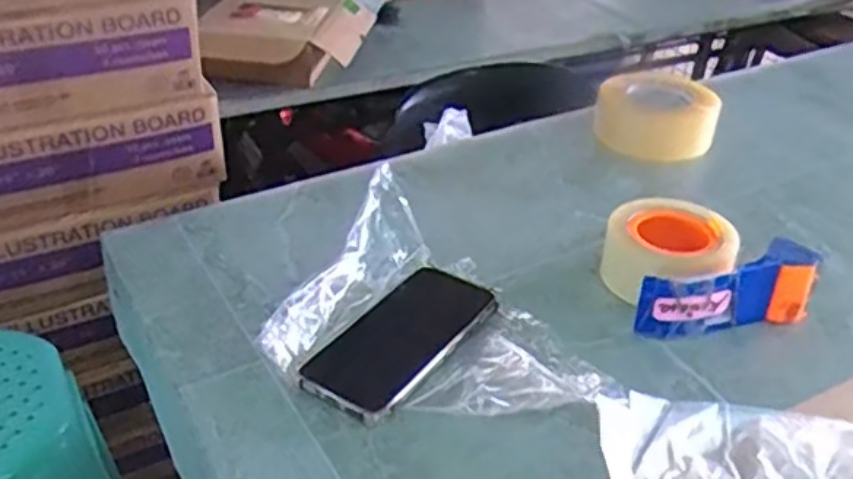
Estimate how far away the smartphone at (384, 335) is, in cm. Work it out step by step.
Edges: (330, 401), (473, 283)
True size across the view: about 14.2 cm
Size in the image = sqrt((473 - 330)^2 + (401 - 283)^2) = 185 px
Focal length: about 810 px
Distance = focal length * true size / size in the image = 810 * 14.2 / 185 = 62.2 cm
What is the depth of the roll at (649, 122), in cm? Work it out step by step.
Edges: (593, 116), (719, 116)
True size across the view: about 14.7 cm
Size in the image = 719 - 593 = 126 px
Distance = focal length * true size / size in the image = 810 * 14.7 / 126 = 94.5 cm
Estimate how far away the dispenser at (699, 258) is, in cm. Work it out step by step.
Edges: (601, 254), (812, 292)
True size across the view: about 18.1 cm
Size in the image = sqrt((812 - 601)^2 + (292 - 254)^2) = 214 px
Distance = focal length * true size / size in the image = 810 * 18.1 / 214 = 68.5 cm
